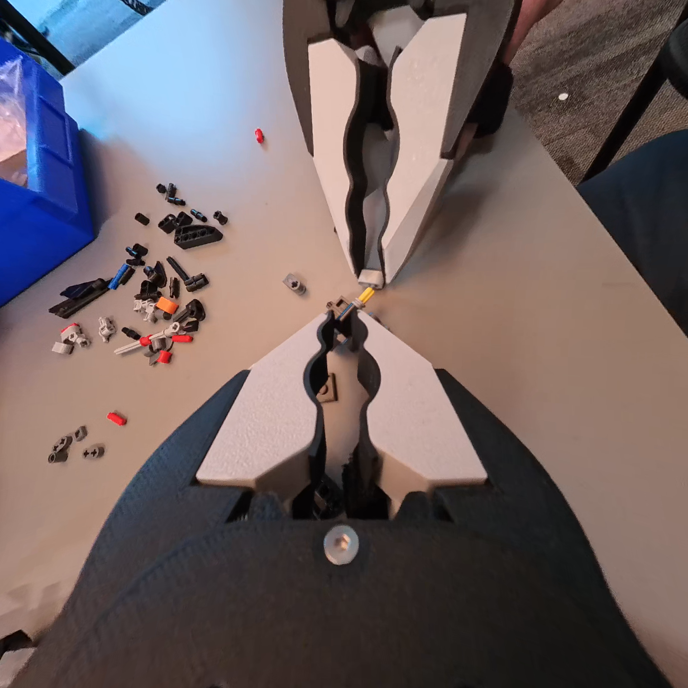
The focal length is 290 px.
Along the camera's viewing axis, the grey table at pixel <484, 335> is 14.8 centimetres out.
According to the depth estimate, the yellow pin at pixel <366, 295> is 15.3 centimetres from the camera.
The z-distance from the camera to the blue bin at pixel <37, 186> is 21.8 centimetres.
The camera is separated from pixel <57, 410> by 22.7 centimetres.
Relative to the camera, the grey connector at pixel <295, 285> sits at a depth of 18.6 centimetres.
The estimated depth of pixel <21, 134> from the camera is 27.6 centimetres.
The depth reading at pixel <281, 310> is 18.8 centimetres.
